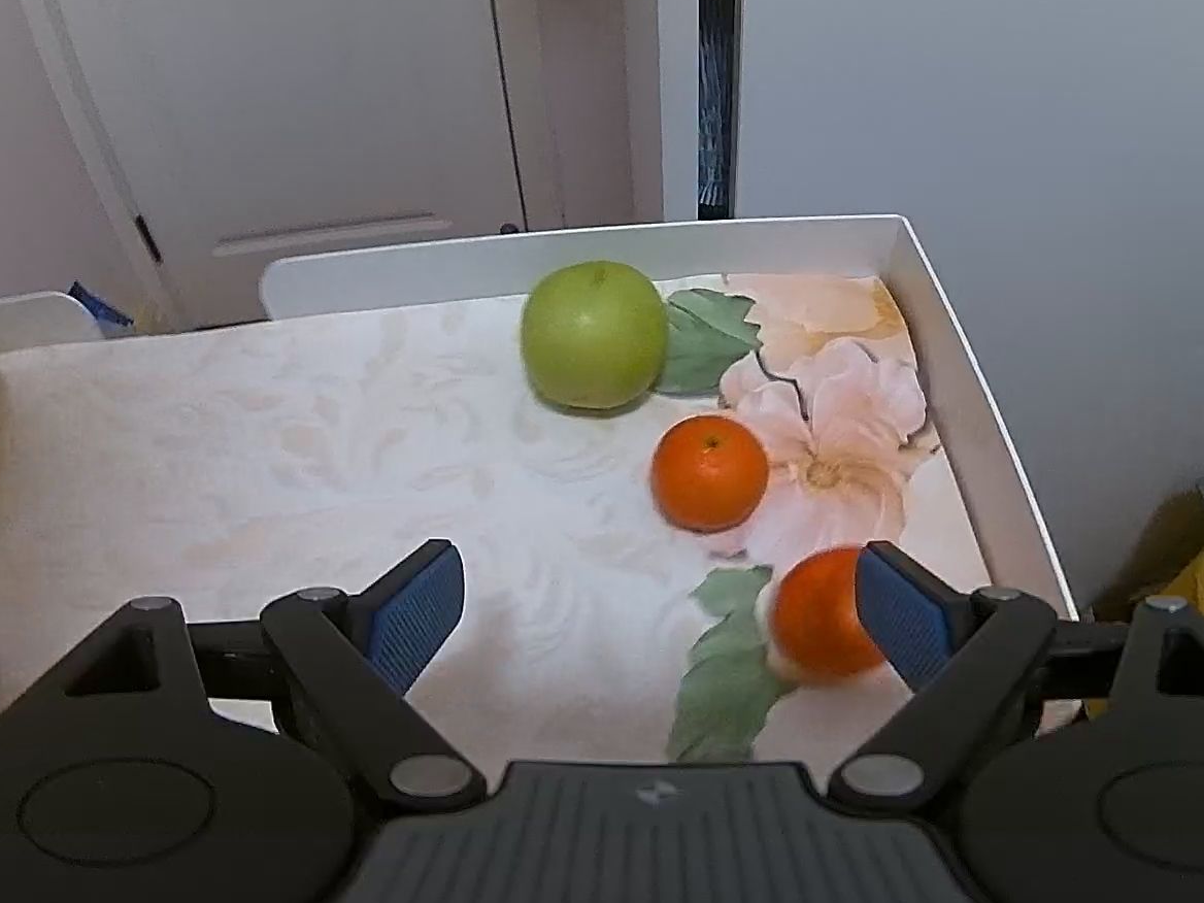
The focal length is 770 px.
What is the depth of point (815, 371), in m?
0.288
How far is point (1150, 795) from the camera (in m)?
0.047
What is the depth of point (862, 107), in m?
0.343
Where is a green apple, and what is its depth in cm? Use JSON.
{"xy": [594, 321], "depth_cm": 25.4}
